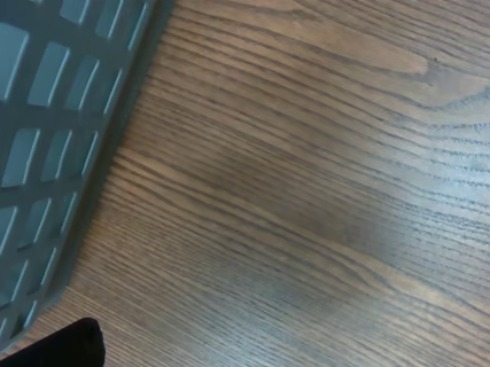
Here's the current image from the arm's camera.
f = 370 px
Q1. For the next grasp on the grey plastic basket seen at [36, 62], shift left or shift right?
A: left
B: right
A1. A

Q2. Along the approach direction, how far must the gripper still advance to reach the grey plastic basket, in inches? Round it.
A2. 3 inches

